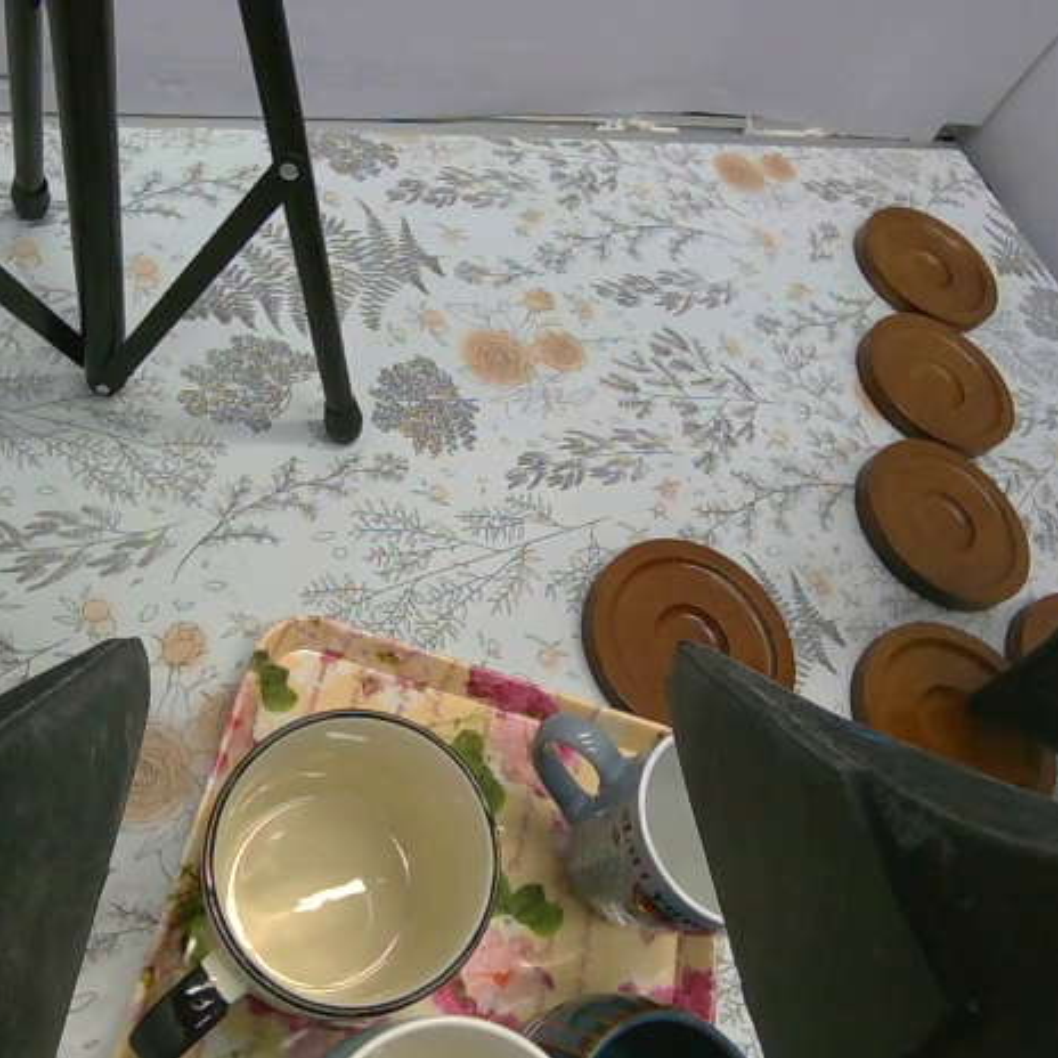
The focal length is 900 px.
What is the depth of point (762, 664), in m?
0.437
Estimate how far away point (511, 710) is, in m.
0.395
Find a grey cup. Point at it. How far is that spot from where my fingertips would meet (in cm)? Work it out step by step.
Where the fingertips would meet: at (409, 663), depth: about 14.9 cm
Grey cup: at (653, 833), depth: about 29.4 cm
Ahead = object depth - fingertip depth = 29.4 - 14.9 = 14.5 cm
Right of the fingertips: about 7.9 cm
Down from the fingertips: about 7.4 cm
Distance = sqrt(ahead^2 + right^2 + down^2) = sqrt(14.5^2 + 7.9^2 + 7.4^2) = 18.1 cm
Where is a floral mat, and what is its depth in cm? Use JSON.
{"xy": [372, 669], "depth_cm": 38.9}
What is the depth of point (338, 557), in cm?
41.3
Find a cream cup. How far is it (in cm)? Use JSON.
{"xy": [350, 863], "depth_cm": 34.2}
